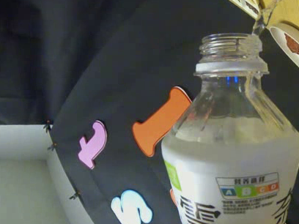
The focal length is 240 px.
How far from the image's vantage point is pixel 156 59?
3.182 feet

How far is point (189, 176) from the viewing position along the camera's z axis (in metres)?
0.080

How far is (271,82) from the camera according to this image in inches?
25.41

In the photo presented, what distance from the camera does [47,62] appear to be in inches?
56.90

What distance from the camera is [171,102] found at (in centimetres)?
88.8

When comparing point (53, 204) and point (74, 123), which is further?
point (53, 204)

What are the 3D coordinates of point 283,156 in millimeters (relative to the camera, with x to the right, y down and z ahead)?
(44, 17, 70)

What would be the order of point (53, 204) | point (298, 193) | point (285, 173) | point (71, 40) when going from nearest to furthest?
point (285, 173)
point (298, 193)
point (71, 40)
point (53, 204)

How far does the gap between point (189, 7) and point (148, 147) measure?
0.670m

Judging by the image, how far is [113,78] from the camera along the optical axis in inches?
45.54

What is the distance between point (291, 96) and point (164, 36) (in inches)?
23.17

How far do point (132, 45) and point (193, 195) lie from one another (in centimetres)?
108.5

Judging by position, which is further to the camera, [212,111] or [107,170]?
[107,170]

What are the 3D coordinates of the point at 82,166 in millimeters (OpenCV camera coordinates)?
(-411, 344, 1344)

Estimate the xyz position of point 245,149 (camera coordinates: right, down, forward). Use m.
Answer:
(0.030, 0.014, 0.071)

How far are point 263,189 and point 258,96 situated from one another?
1.61 inches

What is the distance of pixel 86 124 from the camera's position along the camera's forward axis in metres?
1.302

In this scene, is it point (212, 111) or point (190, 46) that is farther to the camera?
point (190, 46)

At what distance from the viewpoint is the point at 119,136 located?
1088 millimetres

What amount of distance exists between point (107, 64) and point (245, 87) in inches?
46.66

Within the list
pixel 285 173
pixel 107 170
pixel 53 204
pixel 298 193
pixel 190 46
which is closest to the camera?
pixel 285 173

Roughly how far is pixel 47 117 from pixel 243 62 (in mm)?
1921

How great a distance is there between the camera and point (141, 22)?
1.077 meters
